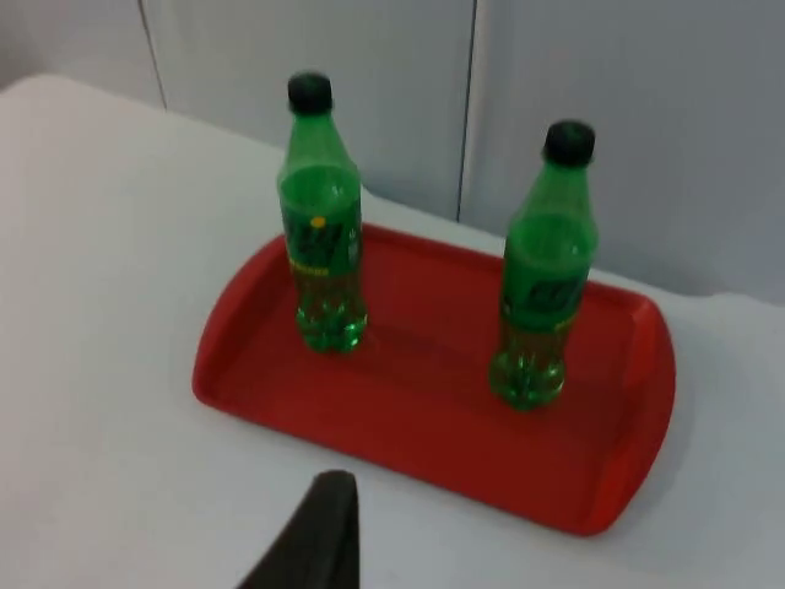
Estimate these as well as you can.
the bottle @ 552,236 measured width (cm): 5.7
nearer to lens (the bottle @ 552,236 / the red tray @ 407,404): bottle
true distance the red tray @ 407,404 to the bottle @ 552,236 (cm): 19.7
